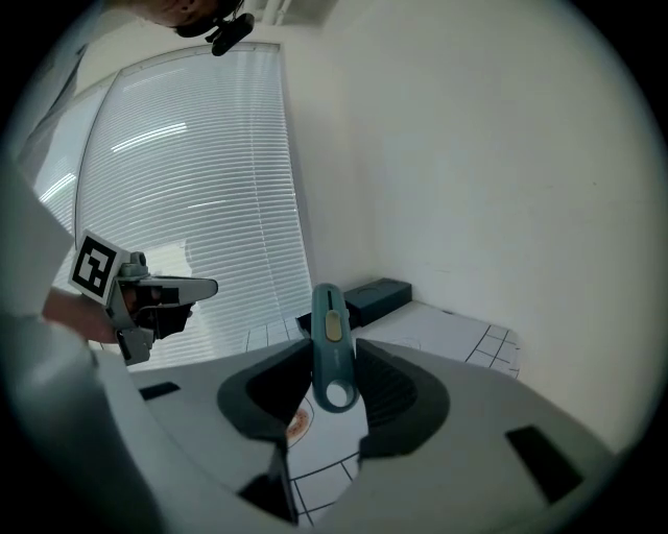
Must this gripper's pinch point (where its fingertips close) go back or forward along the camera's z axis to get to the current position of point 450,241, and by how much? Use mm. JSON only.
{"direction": "forward", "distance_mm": 270}

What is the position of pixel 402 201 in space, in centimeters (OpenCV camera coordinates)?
(22.9, -21.6, 49.0)

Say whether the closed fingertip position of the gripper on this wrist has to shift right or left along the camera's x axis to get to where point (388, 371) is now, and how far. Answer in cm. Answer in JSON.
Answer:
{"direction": "right", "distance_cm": 3.4}

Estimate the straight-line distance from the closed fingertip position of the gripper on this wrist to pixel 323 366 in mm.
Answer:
19

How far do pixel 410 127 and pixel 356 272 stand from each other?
23.35 inches

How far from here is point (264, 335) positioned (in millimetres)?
479

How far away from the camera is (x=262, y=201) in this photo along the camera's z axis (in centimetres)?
55.8

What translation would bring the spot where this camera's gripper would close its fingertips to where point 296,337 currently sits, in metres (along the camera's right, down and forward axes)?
(-0.108, 0.167, 0.342)

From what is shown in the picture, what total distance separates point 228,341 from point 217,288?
19.90 inches

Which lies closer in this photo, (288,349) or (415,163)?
(288,349)

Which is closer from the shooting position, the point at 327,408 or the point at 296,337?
the point at 327,408

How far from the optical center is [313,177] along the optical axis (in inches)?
23.53

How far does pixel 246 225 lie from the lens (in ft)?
1.785

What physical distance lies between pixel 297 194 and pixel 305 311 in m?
0.487

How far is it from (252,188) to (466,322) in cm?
83.6

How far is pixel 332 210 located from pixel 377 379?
25.27 inches

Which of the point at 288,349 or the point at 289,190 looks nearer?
the point at 288,349

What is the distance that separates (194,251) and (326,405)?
652 mm

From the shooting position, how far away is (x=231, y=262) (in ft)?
1.741

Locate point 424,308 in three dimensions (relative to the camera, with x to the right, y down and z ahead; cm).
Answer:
(29.4, 14.1, 46.9)

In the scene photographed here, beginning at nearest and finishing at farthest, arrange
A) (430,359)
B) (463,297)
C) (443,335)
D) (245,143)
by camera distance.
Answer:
1. (430,359)
2. (443,335)
3. (463,297)
4. (245,143)

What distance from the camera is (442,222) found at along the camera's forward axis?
38.6 centimetres

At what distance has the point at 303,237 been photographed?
606 millimetres

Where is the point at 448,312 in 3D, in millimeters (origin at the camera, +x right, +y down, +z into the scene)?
(344, 143, 408)

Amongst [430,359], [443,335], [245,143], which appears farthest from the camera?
[245,143]

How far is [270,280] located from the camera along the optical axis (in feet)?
1.962

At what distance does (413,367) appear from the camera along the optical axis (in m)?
0.064
